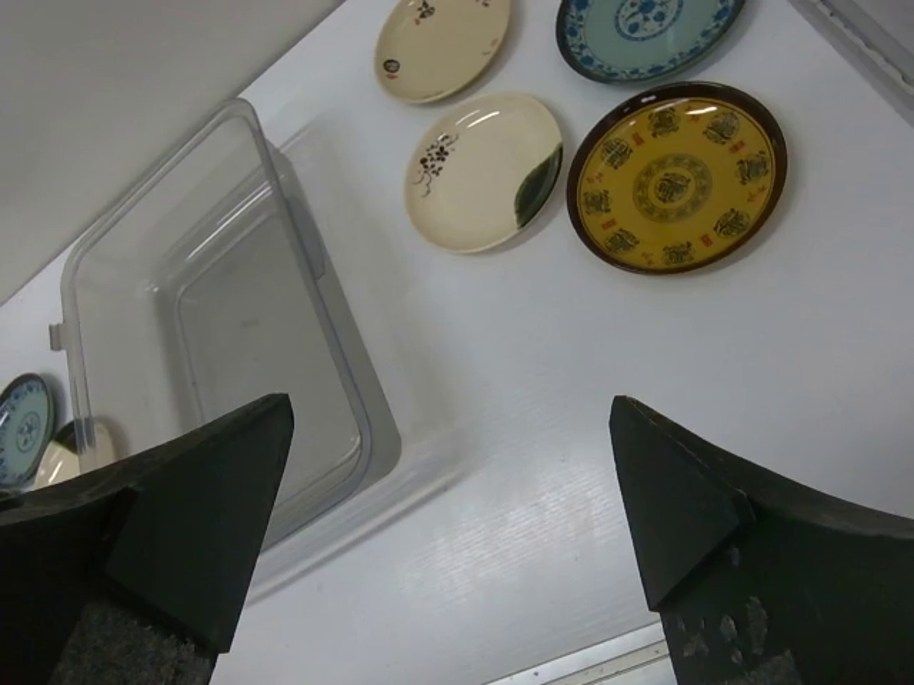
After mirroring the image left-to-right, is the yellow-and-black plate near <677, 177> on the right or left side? left
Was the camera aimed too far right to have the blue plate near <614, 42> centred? no
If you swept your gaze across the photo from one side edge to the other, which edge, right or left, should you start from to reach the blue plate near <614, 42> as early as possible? right
